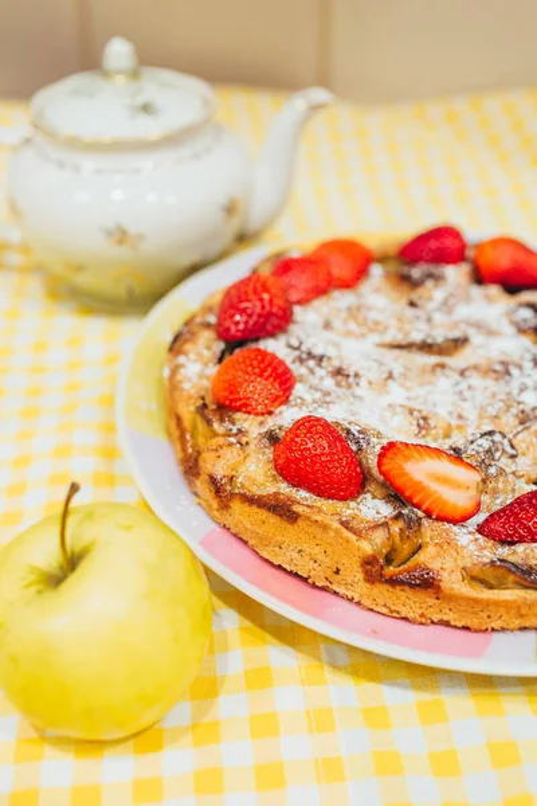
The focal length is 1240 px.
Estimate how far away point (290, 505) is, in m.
0.43
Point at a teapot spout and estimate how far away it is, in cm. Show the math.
Position in the image: (279, 157)
Opposite edges: (247, 235), (309, 87)
Span in the image = √((309 − 247)² + (235 − 87)²) = 160 px
Real span ≈ 8.1 cm
Depth = focal length × real span / span in the image = 1240 × 8.1 / 160 = 62.8 cm
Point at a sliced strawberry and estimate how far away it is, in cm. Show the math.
Position in the image: (431, 480)
Opposite edges: (380, 452), (478, 507)
Span in the image = √((478 − 380)² + (507 − 452)²) = 112 px
Real span ≈ 3.9 cm
Depth = focal length × real span / span in the image = 1240 × 3.9 / 112 = 43.2 cm
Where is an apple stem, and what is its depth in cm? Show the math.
Position in the image: (65, 527)
Opposite edges: (66, 572), (71, 481)
Span in the image = √((71 − 66)² + (572 − 481)²) = 91 px
Real span ≈ 2.9 cm
Depth = focal length × real span / span in the image = 1240 × 2.9 / 91 = 39.5 cm
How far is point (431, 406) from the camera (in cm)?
49.1
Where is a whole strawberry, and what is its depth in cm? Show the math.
Position in the image: (318, 460)
Opposite edges: (285, 434), (360, 492)
Span in the image = √((360 − 285)² + (492 − 434)²) = 95 px
Real span ≈ 3.3 cm
Depth = focal length × real span / span in the image = 1240 × 3.3 / 95 = 43.1 cm
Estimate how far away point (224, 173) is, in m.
0.59
